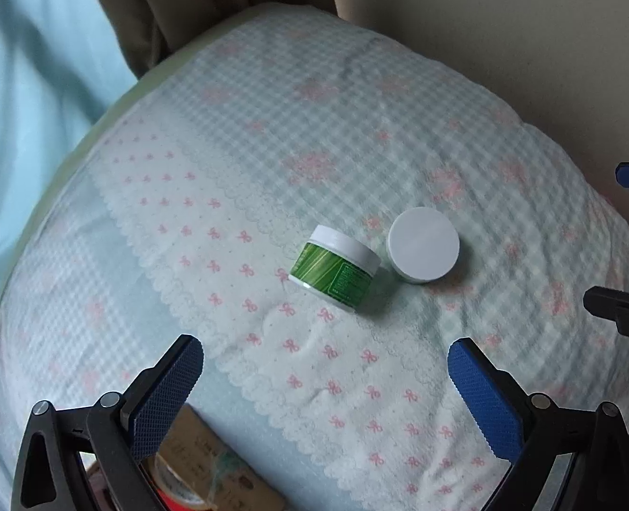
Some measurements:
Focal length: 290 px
What's the depth to the spot at pixel (456,84)? In inches, please. Round it. Write numbers in words.
thirteen inches
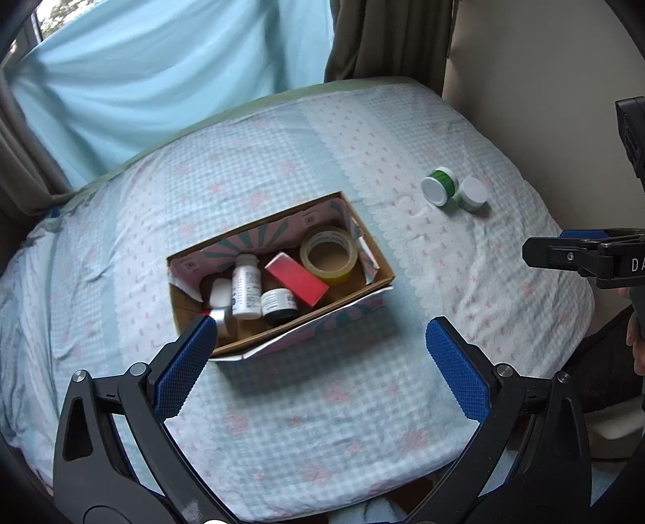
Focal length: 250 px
What's the depth to the spot at pixel (359,307)? In inches, please. Round it. Write numbers in words.
thirteen inches
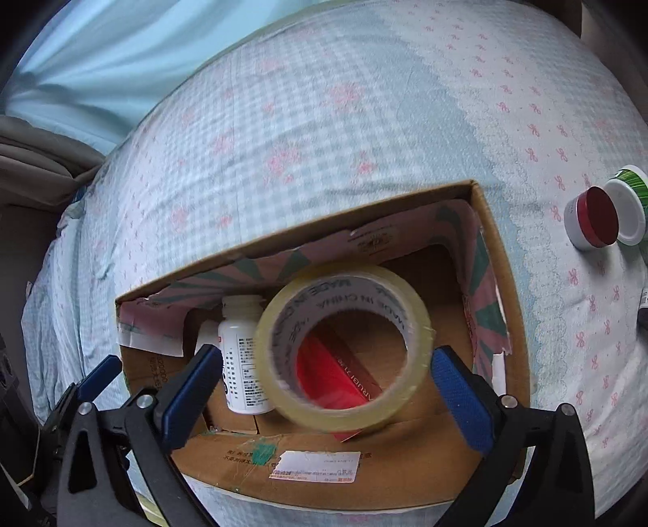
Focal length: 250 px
What's the depth to the spot at pixel (391,293)? In inches, please. Round it. Write numbers in words.
five inches
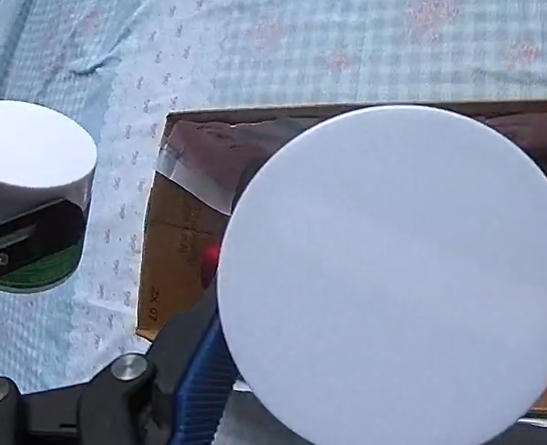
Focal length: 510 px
What's the depth to the spot at pixel (420,6)? In inches, please. Round it. Write numbers in words.
fifteen inches
